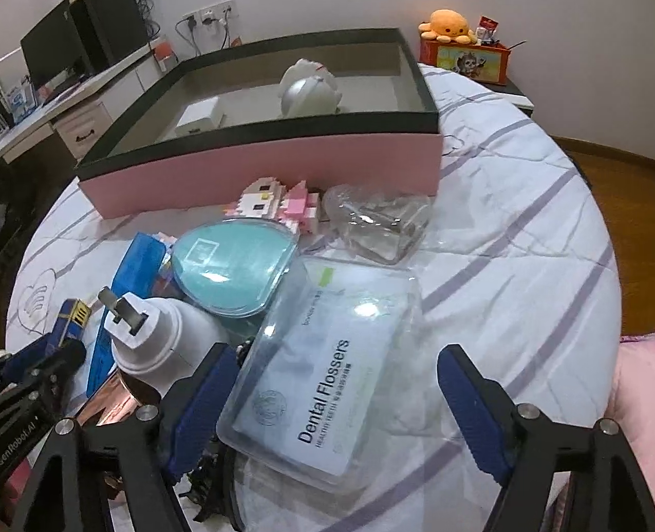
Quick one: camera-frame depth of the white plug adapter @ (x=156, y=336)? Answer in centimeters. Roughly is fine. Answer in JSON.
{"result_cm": 10}

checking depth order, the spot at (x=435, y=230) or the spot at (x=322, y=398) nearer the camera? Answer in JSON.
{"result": "spot at (x=322, y=398)"}

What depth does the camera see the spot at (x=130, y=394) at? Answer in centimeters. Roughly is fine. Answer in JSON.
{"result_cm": 10}

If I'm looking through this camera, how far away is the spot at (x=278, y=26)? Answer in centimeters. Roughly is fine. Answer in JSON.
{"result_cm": 102}

